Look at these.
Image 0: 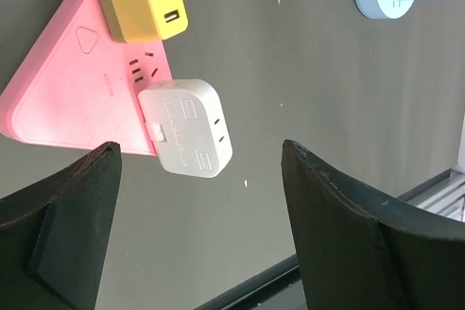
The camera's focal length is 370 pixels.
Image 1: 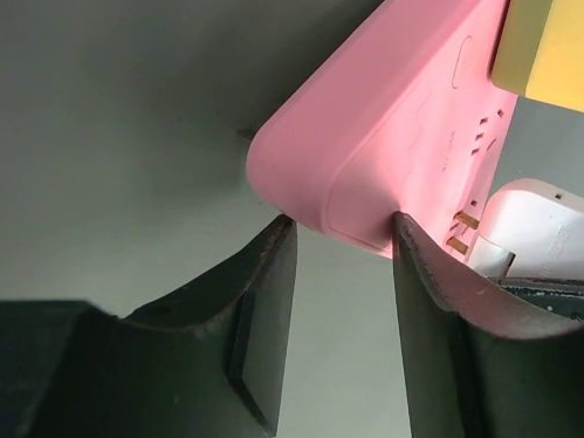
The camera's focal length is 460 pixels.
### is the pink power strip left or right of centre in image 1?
right

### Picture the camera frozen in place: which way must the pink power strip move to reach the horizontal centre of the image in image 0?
right

